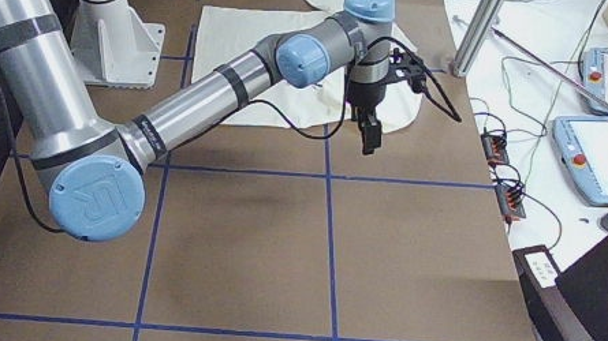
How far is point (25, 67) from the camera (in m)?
0.593
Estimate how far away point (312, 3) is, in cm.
162.7
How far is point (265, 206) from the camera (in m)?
1.182
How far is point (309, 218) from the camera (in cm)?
116.5
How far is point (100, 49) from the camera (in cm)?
138.7
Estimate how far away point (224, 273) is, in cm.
108.8
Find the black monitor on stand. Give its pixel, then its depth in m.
(603, 322), 0.927 m
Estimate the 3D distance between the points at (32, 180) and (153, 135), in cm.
56.5
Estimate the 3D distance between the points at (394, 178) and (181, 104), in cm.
64.5
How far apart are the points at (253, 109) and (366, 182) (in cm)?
35.8
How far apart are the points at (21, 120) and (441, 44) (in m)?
1.232
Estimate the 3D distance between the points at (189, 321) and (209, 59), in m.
0.781
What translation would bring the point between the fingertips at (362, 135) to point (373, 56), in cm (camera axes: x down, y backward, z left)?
-10.6, 20.5, 3.5
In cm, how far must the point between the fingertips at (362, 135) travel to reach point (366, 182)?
24.9
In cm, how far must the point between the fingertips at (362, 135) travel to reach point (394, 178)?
27.5
